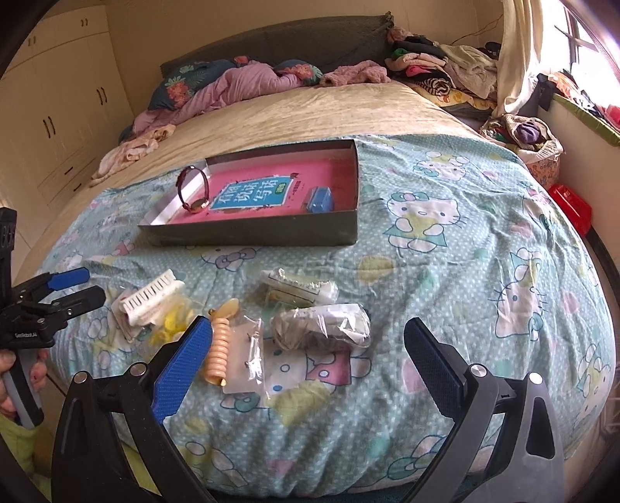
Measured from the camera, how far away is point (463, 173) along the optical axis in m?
0.316

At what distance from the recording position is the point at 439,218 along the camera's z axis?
24.3 centimetres

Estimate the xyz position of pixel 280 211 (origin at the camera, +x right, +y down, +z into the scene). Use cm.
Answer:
(-3.4, -5.4, 29.7)

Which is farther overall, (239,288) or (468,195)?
(468,195)

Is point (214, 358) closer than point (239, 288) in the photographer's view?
Yes

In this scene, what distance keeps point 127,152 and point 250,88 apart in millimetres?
823

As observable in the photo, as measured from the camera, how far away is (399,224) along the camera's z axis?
24.6cm

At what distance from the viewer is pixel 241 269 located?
9.55 inches

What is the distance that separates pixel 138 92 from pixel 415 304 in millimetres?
3163

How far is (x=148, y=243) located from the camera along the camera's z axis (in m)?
0.309

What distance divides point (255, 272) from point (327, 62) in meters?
1.927

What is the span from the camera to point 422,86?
1100mm

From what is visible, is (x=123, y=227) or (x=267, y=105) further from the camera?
(x=267, y=105)

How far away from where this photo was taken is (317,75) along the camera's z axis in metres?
1.199

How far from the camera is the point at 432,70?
3.326 feet

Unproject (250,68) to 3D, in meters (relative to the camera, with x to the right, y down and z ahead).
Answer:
(-0.365, -1.175, 1.140)

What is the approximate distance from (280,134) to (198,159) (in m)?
0.226
